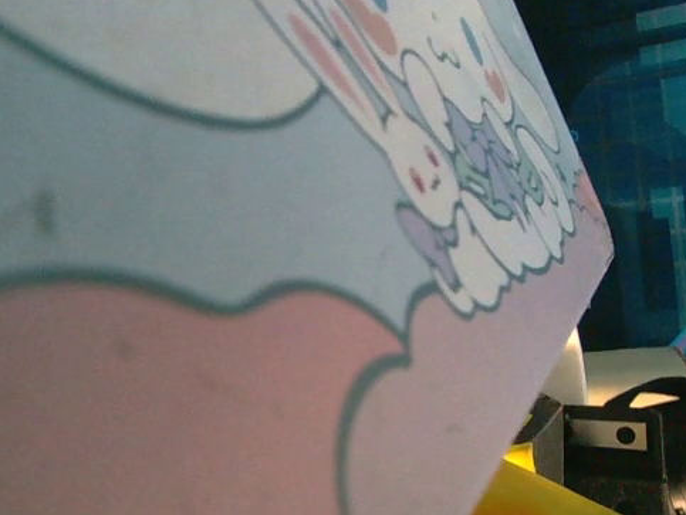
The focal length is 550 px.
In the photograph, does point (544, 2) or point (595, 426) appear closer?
point (595, 426)

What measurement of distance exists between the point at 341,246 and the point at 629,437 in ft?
0.535

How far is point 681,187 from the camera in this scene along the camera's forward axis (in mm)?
604

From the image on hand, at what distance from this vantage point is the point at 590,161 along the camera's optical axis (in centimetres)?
64.7

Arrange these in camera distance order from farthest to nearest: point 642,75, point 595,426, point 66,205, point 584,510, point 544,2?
1. point 544,2
2. point 642,75
3. point 595,426
4. point 584,510
5. point 66,205

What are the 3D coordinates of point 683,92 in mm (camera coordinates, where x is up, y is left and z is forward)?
(190, -393, 612)

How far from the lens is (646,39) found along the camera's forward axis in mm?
634

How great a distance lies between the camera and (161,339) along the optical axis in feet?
0.145

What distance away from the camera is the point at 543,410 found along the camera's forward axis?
158 mm

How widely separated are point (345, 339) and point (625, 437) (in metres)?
0.162

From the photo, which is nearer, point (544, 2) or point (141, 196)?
point (141, 196)

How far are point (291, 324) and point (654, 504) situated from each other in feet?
0.544

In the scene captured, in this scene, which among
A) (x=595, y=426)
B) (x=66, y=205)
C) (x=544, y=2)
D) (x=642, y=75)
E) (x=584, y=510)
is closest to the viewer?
(x=66, y=205)

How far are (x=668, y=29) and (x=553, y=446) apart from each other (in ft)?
2.152

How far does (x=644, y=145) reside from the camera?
624mm

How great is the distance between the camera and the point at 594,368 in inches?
18.85

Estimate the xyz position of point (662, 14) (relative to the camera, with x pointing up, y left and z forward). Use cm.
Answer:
(28.6, -37.7, 62.9)

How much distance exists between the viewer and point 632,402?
0.840 feet

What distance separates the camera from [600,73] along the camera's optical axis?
25.65 inches

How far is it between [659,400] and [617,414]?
0.089 metres

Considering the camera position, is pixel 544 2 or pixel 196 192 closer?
pixel 196 192

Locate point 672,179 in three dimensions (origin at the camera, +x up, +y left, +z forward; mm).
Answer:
(89, -377, 609)

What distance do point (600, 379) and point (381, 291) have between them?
0.471m
